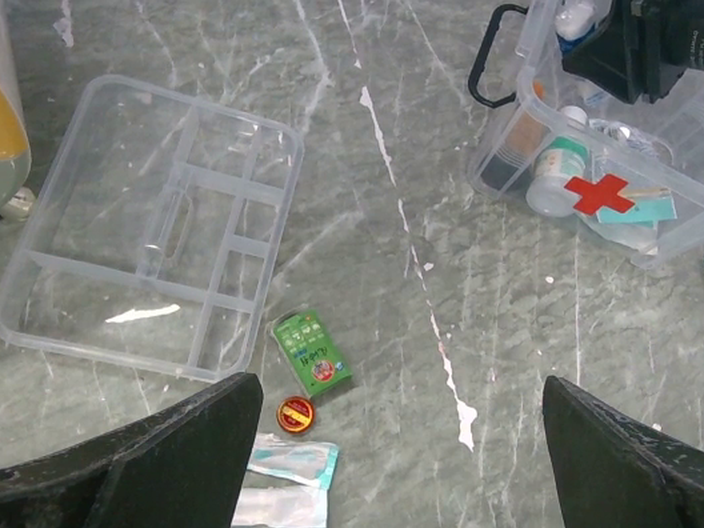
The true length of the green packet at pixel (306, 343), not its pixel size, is 2 inches.
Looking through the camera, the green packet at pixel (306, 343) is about 14 inches away.
